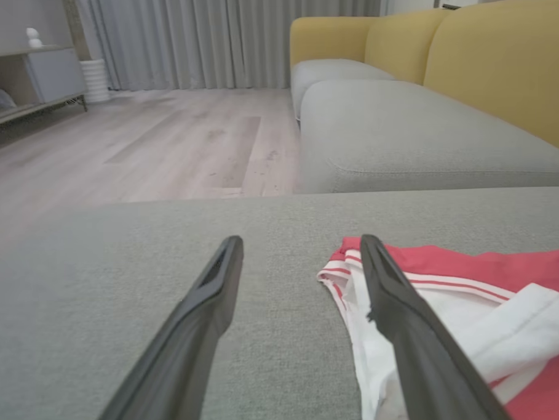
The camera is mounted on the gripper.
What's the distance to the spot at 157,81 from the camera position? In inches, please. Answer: Approximately 137.5 inches.
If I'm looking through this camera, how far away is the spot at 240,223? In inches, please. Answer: 12.9 inches from the camera.
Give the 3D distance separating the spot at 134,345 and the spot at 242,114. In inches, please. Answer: About 92.8 inches apart.
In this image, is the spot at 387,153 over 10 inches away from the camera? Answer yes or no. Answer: yes
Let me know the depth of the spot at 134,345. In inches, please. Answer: 7.9 inches from the camera.
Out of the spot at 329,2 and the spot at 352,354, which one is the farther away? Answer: That's the spot at 329,2.
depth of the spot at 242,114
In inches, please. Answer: Maybe 94.3 inches.
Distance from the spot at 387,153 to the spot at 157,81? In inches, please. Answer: The distance is about 140.8 inches.
